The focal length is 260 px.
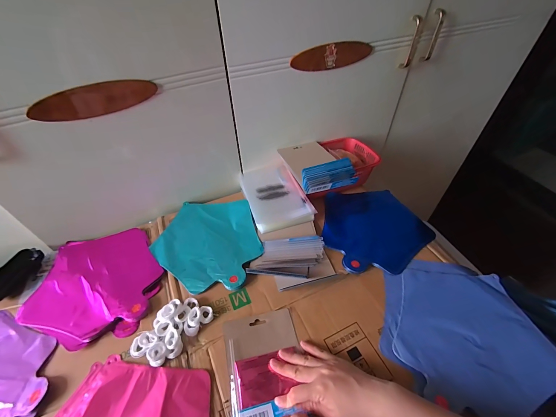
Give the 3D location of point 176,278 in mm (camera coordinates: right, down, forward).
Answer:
(-200, 138, 501)

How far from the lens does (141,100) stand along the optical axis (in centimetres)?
45.8

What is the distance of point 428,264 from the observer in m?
0.52

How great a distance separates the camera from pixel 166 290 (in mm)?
487

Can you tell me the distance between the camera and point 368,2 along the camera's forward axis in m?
0.66

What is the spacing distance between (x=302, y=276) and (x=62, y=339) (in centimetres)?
42.7

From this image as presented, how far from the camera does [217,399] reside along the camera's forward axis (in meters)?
0.36

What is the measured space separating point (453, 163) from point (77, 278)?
4.782 ft

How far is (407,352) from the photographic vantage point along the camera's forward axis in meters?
0.40

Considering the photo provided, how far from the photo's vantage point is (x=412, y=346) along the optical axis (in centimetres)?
40.9

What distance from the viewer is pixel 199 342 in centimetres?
41.8

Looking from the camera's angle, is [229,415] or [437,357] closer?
[229,415]

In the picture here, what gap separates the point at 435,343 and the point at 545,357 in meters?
0.16

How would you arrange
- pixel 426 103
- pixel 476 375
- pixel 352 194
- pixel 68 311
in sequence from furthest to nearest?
pixel 426 103 > pixel 352 194 > pixel 68 311 > pixel 476 375

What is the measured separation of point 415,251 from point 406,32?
0.52 m

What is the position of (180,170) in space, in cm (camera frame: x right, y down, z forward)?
(-25.3, -9.9, 67.1)

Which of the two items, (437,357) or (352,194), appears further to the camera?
(352,194)

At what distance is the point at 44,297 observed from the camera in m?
0.48

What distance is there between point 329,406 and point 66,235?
2.056 feet

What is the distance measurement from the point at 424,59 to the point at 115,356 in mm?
923

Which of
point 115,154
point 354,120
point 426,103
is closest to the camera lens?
point 115,154

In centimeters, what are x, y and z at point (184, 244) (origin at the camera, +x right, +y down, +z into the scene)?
(-20.4, 7.8, 55.9)
